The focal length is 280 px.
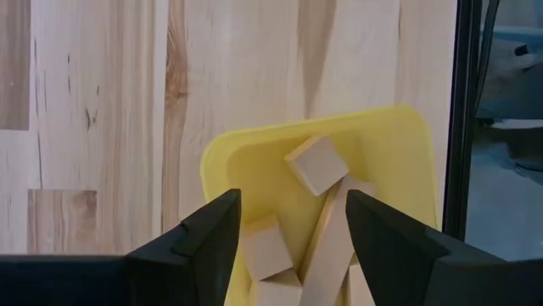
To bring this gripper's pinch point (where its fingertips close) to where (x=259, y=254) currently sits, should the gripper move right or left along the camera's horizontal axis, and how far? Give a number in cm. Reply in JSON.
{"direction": "left", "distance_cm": 1.9}

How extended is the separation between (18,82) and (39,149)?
4.5 centimetres

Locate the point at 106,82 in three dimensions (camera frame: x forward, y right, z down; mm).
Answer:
(186, -114, -50)

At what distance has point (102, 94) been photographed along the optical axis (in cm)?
18.6

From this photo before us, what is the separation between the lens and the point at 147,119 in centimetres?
19.1

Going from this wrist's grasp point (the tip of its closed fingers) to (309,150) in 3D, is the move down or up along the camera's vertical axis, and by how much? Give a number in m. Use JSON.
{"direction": "up", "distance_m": 0.022}

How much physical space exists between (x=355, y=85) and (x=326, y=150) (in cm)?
6.9

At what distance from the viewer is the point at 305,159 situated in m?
0.174

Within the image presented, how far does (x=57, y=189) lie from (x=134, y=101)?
0.260 ft

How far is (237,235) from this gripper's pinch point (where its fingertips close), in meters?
0.027

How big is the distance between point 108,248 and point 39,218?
0.159ft

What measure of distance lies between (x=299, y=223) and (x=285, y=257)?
0.116 ft

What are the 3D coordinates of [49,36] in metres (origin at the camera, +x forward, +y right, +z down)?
(0.180, -0.148, -0.078)

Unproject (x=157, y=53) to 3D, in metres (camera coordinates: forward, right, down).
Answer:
(0.190, -0.081, -0.070)

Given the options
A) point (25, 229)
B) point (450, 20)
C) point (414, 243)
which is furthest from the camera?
point (450, 20)

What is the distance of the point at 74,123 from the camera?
18.4 cm

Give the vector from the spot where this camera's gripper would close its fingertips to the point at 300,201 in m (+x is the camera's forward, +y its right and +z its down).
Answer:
(0.098, 0.011, 0.016)

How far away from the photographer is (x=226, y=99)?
0.198m

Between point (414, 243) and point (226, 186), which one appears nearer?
point (414, 243)

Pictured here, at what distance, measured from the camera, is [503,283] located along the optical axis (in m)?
0.045

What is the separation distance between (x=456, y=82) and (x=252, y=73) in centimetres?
16.7

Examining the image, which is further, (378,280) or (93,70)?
(93,70)

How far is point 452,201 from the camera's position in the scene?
22.8 centimetres

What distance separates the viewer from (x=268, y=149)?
7.98 inches

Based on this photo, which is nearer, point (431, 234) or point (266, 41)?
point (431, 234)

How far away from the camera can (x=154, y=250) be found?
0.060m

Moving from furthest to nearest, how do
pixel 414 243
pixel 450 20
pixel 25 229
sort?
pixel 450 20
pixel 25 229
pixel 414 243
